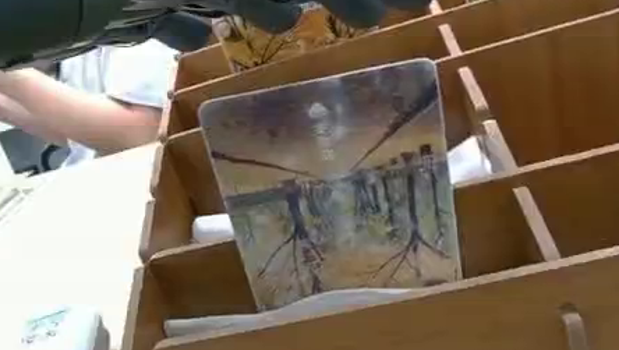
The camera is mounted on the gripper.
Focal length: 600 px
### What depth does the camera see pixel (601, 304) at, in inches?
4.7 inches

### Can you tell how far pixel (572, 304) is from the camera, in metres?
0.120 metres

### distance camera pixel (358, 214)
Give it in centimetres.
13.5 centimetres

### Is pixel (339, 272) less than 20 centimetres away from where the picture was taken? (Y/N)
Y

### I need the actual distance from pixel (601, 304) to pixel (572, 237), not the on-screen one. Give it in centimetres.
2.4 centimetres

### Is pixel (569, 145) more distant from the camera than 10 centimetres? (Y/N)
Y

